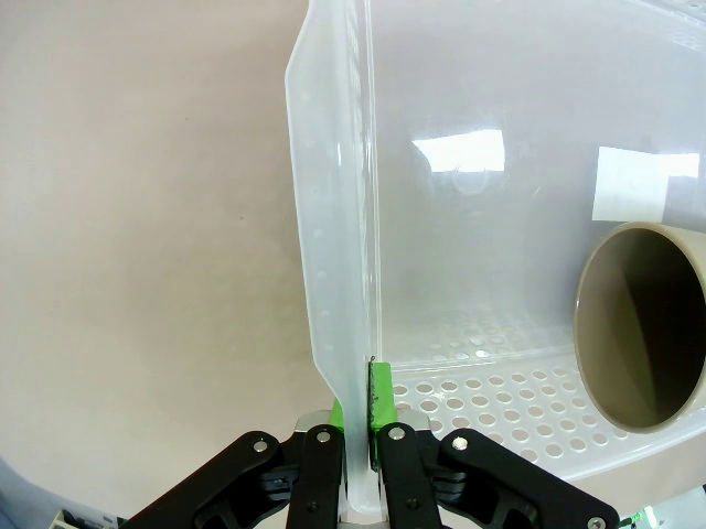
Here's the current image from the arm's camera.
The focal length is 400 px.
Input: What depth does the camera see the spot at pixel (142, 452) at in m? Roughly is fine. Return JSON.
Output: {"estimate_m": 0.26}
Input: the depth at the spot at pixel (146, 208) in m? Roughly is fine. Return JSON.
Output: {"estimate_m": 0.18}
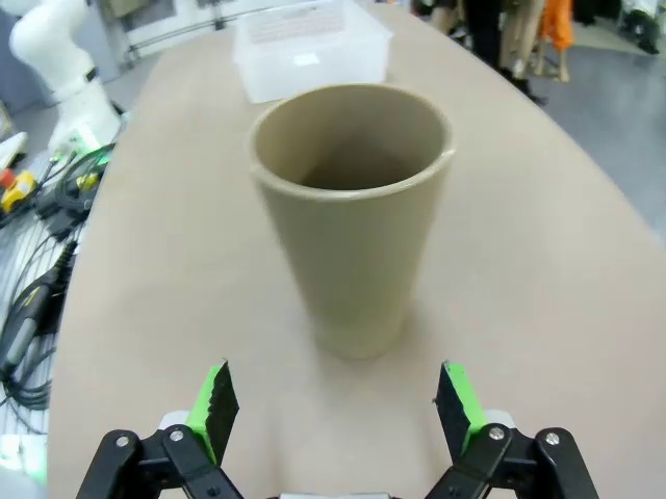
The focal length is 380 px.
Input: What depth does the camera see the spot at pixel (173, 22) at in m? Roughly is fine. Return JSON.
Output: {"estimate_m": 3.06}
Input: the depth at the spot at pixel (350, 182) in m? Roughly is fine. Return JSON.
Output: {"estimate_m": 0.22}
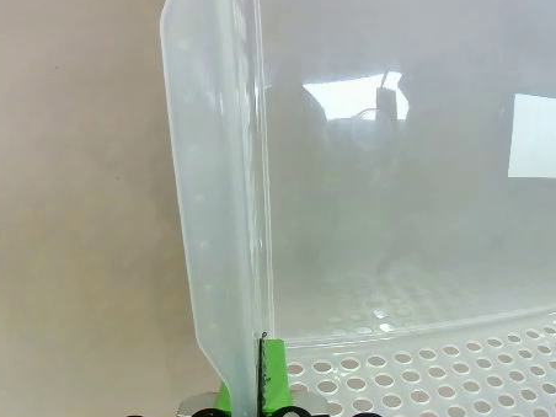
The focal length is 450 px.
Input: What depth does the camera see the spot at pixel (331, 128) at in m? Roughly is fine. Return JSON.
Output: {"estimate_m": 0.18}
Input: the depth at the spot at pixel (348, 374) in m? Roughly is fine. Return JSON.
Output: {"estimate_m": 0.18}
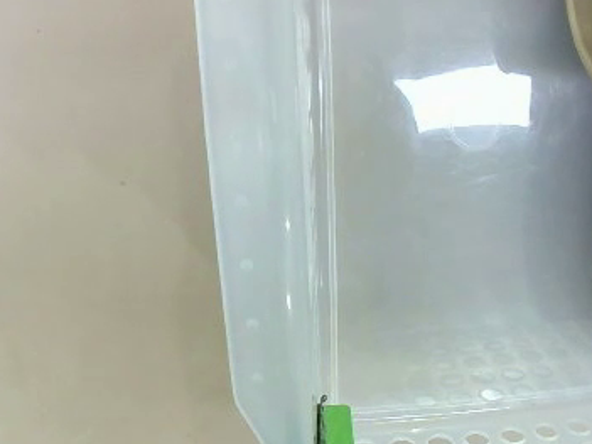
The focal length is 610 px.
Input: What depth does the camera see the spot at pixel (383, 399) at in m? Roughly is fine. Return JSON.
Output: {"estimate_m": 0.23}
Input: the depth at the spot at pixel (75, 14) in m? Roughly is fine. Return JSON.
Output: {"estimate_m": 0.18}
